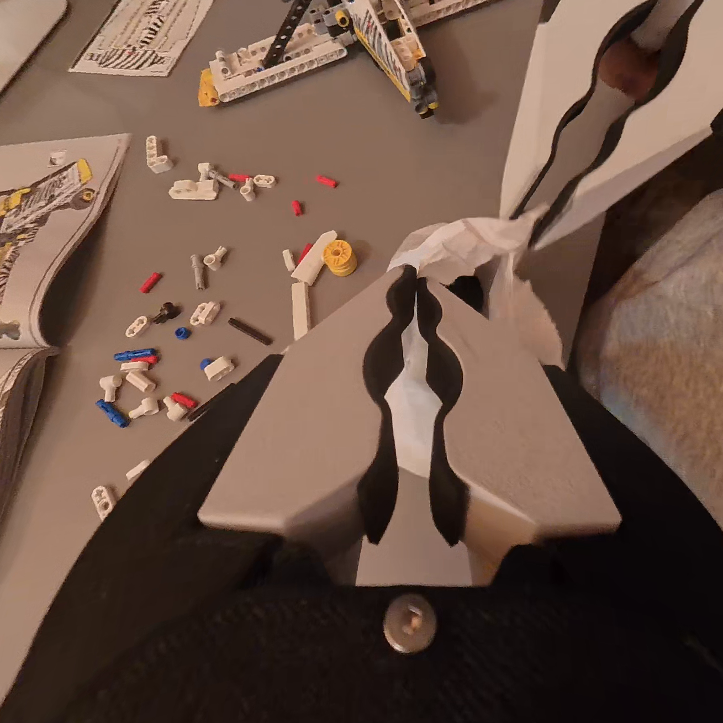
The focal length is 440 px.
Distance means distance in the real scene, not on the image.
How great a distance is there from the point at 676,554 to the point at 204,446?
74mm

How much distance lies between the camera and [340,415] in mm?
85

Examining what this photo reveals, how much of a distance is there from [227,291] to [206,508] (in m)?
0.24

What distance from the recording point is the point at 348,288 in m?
0.27

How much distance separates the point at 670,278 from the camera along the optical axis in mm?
206

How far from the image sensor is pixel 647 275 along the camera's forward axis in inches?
9.22

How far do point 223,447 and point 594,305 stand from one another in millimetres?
247

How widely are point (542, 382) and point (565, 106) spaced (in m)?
0.10

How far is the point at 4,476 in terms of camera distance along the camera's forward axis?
285 millimetres

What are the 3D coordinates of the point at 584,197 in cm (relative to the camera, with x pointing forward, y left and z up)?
(13.2, -7.3, 5.4)

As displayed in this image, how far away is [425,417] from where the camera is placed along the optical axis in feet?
0.58

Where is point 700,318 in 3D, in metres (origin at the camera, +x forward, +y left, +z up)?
(0.190, -0.160, 0.021)

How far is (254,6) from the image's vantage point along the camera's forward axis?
0.38m

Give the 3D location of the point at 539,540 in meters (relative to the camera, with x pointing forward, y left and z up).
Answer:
(0.063, -0.026, -0.025)

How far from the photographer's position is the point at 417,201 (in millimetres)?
281

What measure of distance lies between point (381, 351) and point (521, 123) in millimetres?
97

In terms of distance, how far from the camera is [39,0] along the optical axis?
448 mm

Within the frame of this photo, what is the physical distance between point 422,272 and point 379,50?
214 mm
